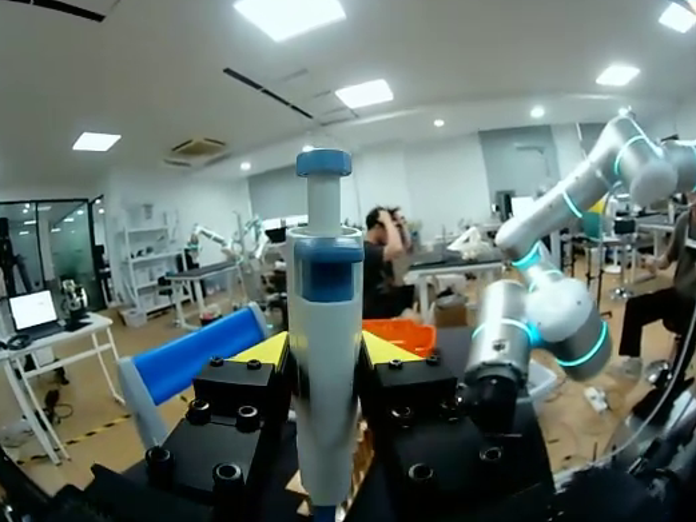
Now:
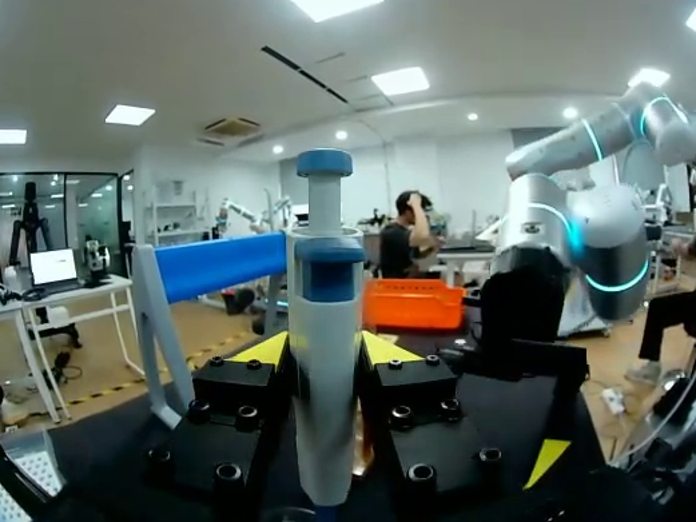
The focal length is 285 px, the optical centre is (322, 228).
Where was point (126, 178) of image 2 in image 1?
[97, 202]
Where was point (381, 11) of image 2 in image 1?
[343, 27]
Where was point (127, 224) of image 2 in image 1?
[101, 249]
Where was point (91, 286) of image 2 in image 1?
[72, 328]
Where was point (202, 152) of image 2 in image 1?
[170, 174]
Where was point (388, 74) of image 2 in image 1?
[352, 87]
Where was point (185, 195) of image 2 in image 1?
[155, 218]
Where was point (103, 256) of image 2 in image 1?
[80, 297]
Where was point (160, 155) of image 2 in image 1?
[129, 179]
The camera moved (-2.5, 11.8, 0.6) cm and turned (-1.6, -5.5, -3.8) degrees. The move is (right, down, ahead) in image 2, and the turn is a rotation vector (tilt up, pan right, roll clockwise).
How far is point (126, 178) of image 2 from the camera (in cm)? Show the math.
Same point in image 1: (97, 202)
Lens distortion: too large to triangulate
Estimated depth ≈ 476.2 cm
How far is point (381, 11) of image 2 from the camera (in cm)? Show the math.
Same point in image 1: (343, 27)
Lens distortion: too large to triangulate
Estimated depth ≈ 172.5 cm
